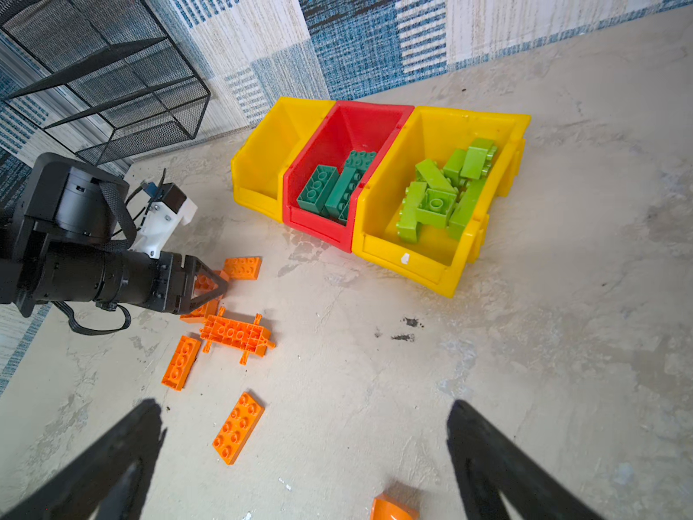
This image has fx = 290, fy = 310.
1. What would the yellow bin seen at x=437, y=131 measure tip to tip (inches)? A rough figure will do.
approx. 7 inches
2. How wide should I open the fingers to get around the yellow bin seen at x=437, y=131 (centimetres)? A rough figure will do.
approx. 12 centimetres
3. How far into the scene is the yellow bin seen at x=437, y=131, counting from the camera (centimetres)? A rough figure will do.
approx. 35 centimetres
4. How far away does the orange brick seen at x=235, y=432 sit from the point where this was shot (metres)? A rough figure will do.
approx. 0.33 metres
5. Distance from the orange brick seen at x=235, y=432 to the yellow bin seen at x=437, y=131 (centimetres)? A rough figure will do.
approx. 40 centimetres
